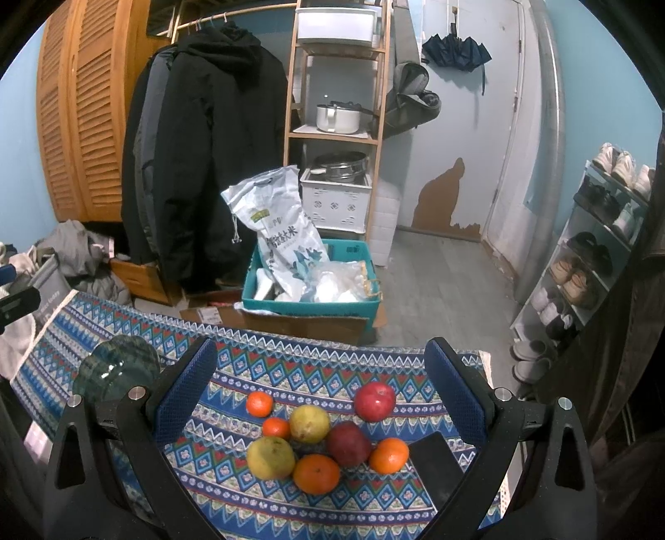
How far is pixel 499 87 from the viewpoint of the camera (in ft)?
3.29

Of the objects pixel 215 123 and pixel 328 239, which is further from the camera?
pixel 328 239

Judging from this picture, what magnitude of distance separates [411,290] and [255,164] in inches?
36.60

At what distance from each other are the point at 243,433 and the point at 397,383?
0.964ft

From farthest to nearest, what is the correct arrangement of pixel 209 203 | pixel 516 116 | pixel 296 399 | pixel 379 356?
pixel 516 116, pixel 209 203, pixel 379 356, pixel 296 399

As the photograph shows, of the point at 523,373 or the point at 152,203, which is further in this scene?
the point at 523,373

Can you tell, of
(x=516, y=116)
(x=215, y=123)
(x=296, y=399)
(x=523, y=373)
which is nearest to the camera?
(x=296, y=399)

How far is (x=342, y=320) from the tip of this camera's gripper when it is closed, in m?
0.54

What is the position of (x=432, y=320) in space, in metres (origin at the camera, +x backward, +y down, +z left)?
(-1.063, 0.233, -0.496)

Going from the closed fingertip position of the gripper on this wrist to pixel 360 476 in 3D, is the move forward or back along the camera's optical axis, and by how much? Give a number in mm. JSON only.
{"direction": "forward", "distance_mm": 172}

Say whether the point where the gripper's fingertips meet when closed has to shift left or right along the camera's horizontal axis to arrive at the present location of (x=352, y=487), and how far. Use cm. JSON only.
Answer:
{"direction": "right", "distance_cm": 4.6}

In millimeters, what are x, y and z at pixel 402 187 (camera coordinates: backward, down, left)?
(-1083, -370, -369)

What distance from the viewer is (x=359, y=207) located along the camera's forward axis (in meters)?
0.79

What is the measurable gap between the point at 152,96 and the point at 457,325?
4.719 ft

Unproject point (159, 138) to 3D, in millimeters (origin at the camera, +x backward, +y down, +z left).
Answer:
(-507, -341, 422)

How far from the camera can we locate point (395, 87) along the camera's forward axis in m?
0.64

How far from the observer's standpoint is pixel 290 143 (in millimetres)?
792

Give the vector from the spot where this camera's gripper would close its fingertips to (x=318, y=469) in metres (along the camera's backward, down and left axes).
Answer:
(-0.144, 0.240, 0.005)

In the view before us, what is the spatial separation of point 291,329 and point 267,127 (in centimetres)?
60.9

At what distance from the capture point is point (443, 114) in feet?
3.97

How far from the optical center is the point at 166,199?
0.56 meters

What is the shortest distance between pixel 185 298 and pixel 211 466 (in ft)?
2.98

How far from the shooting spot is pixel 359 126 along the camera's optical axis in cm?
80.6

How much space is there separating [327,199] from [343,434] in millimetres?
659

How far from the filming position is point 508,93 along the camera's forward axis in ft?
3.30

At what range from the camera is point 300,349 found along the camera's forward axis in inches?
18.70

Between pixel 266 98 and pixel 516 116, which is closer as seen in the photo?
pixel 266 98
